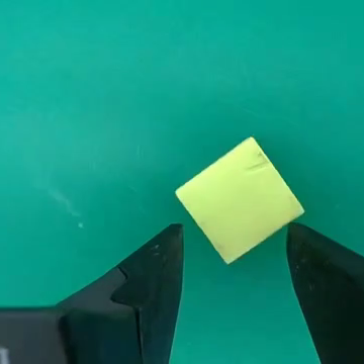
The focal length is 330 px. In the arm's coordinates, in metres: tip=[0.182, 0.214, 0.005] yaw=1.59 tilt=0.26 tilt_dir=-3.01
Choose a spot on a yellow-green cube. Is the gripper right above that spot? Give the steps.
Yellow-green cube: pixel (238, 198)
Where the gripper would land: (234, 242)
Gap right in the image ~ 0.002 m
Gap up in the image ~ 0.015 m
Image right, in the arm's axes = (cos(yaw), sin(yaw)) = (cos(1.59), sin(1.59)) = (-0.019, 1.000)
Image up, in the arm's axes = (-sin(yaw), cos(yaw)) = (-1.000, -0.019)
Move = gap right * image right + gap up * image up = 0.002 * (-0.019, 1.000) + 0.015 * (-1.000, -0.019) = (-0.015, 0.002) m
Goal = tip + move = (0.182, 0.214) + (-0.015, 0.002) = (0.167, 0.216) m
Length of the move = sqrt((-0.015)**2 + 0.002**2) = 0.015 m
Lined up (within 0.02 m)? 0.015 < 0.02, so yes
